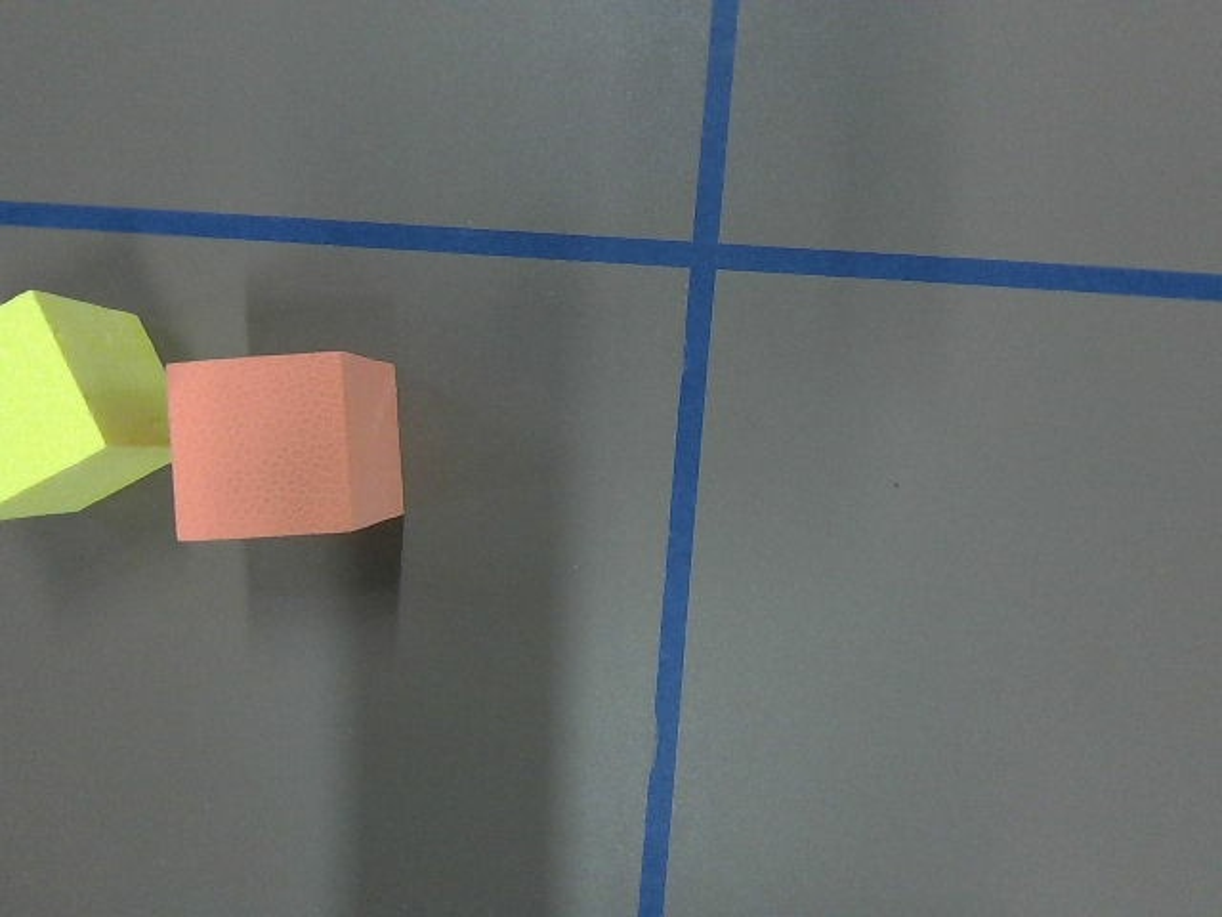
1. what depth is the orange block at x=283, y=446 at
about 0.293 m
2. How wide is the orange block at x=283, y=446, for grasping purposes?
about 0.081 m
